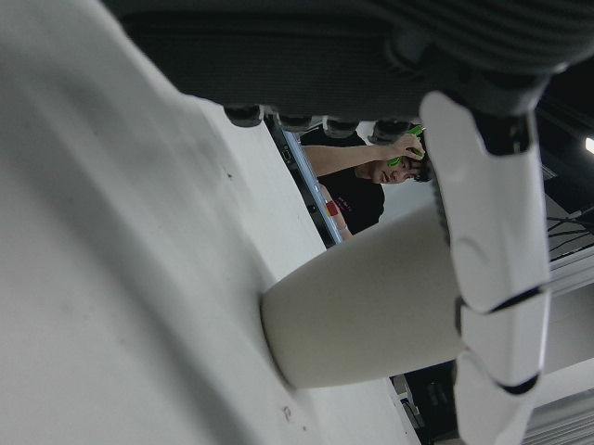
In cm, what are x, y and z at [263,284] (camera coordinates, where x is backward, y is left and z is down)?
(-24.6, 2.0, 3.6)

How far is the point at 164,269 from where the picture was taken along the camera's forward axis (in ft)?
0.46

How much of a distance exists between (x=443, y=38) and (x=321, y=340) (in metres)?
0.16

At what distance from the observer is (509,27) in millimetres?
61

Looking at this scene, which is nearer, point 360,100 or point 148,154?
point 360,100

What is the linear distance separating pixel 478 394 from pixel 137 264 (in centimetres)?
9.7

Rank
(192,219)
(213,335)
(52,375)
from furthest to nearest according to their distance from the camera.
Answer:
(192,219), (213,335), (52,375)

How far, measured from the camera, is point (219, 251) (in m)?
0.20

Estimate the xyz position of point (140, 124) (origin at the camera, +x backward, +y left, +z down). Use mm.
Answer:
(-168, 62, -38)

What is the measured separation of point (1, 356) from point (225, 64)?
66 millimetres

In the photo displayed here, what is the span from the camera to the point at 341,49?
0.268 feet

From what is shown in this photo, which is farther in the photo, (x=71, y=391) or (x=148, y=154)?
(x=148, y=154)

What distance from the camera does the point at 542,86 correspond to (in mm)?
71

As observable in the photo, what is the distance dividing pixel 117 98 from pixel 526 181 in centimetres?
13.9

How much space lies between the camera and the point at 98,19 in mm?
169

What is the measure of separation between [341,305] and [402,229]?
0.04 meters

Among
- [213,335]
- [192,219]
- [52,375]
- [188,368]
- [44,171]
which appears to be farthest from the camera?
[192,219]

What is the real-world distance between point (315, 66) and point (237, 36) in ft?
0.05

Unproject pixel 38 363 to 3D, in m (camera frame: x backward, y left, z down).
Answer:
(-0.078, 0.047, 0.026)

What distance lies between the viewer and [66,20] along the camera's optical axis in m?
0.14

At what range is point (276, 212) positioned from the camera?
384 mm

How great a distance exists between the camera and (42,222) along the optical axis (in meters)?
0.09

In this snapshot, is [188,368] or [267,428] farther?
[267,428]
